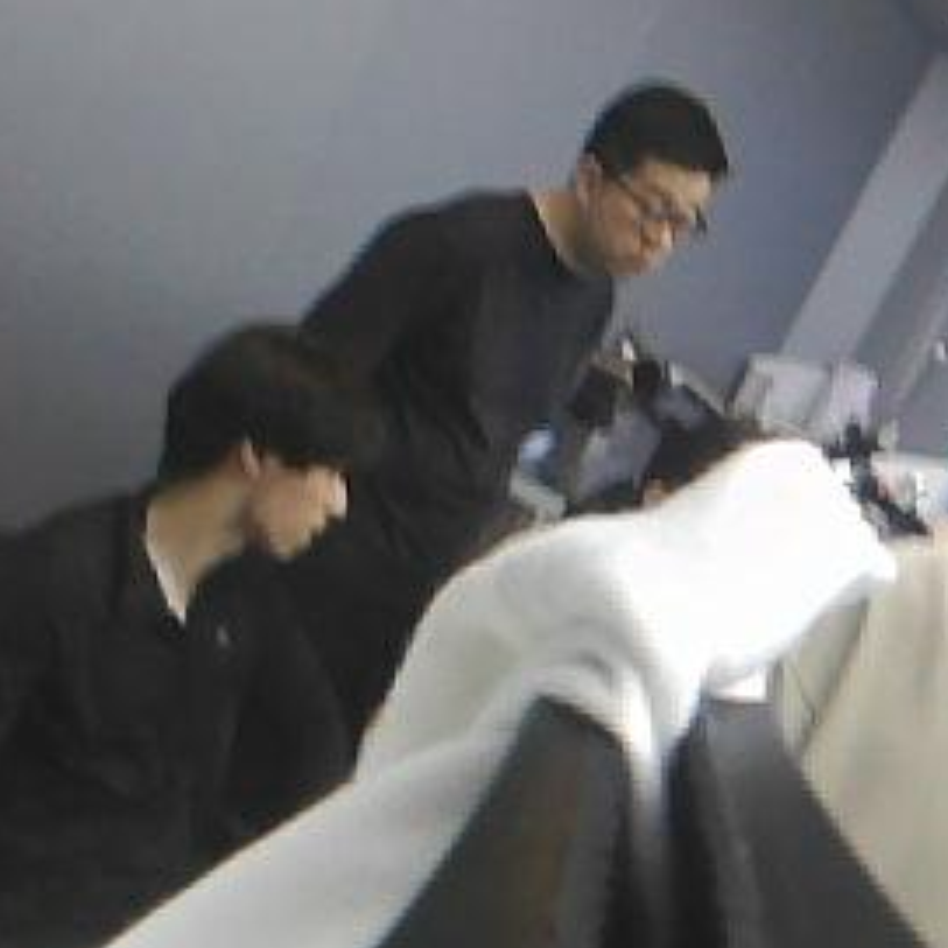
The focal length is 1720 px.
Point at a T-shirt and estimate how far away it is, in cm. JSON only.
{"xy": [474, 330], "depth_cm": 224.7}
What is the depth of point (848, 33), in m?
5.068
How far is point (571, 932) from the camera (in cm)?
8.7
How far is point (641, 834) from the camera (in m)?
0.110
